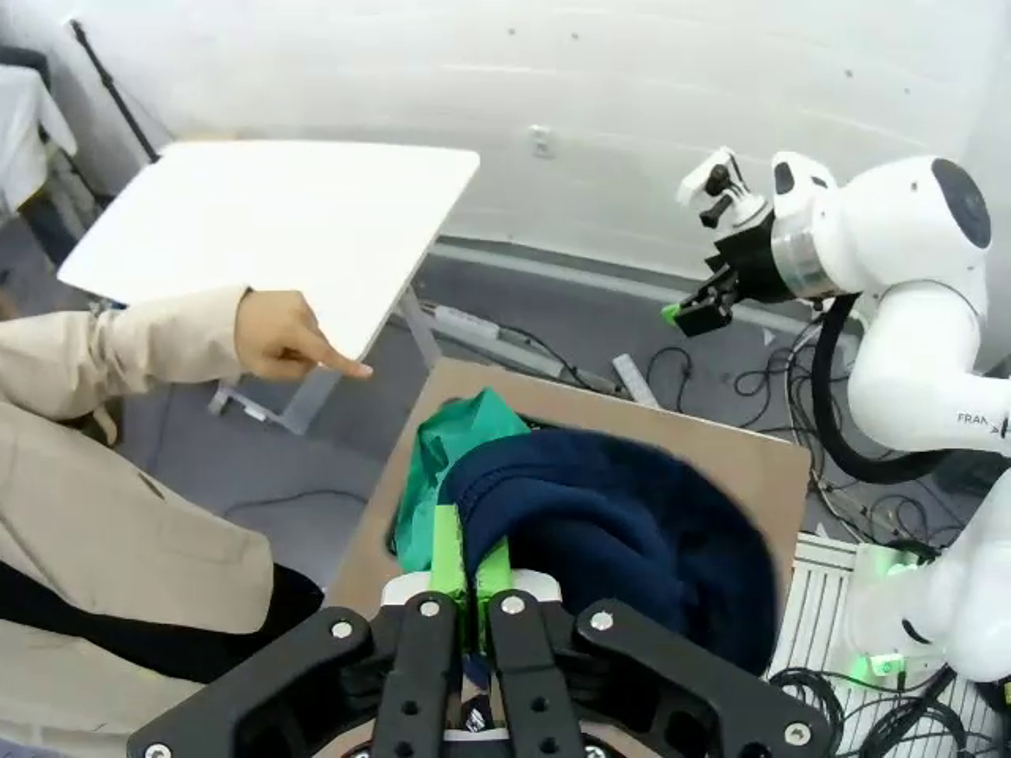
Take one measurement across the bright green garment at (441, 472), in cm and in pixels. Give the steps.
Actual span ~ 20.8 cm
Endpoints: (395, 536), (498, 396)
Span in pixels = sqrt((498 - 395)**2 + (536 - 396)**2) = 174 px
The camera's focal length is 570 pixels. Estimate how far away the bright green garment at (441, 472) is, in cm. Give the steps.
Depth = focal length * actual span / span in pixels = 570 * 20.8 / 174 = 68.1 cm
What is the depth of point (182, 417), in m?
2.081
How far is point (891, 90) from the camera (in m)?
1.054
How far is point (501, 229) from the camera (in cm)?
211.6
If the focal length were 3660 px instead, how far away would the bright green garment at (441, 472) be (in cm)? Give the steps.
Depth = focal length * actual span / span in pixels = 3660 * 20.8 / 174 = 437.5 cm
